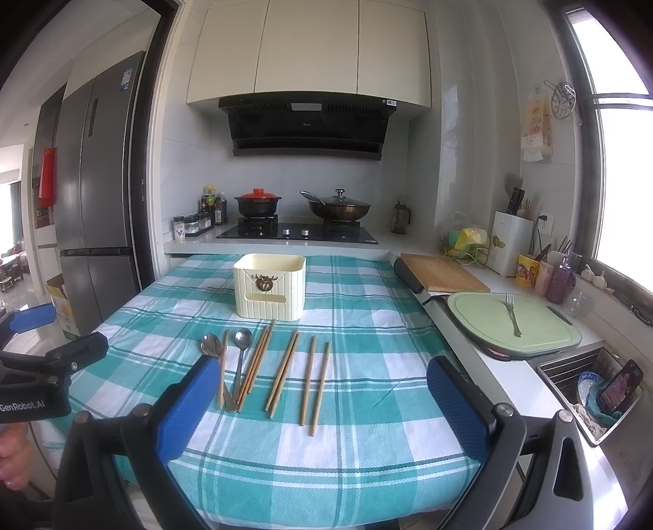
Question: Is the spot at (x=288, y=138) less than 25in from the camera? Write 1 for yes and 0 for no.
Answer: 0

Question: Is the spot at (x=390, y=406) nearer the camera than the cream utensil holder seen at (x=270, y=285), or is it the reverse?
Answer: spot at (x=390, y=406)

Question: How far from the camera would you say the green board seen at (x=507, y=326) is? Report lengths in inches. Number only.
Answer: 16.9

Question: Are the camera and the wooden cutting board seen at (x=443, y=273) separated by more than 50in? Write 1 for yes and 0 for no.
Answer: 0

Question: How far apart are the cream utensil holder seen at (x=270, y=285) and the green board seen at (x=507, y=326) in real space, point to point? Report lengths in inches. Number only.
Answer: 21.0

